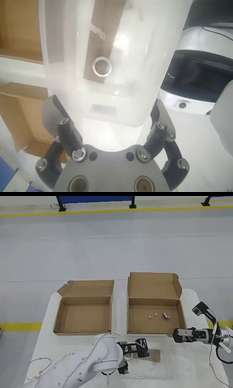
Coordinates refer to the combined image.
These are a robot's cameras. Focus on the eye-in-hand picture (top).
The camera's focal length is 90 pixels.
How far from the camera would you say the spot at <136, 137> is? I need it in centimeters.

about 33.3 cm

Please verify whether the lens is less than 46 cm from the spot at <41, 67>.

yep

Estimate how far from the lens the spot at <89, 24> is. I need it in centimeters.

about 19.2 cm

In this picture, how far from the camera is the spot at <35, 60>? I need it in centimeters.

about 16.5 cm

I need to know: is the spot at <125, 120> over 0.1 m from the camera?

yep

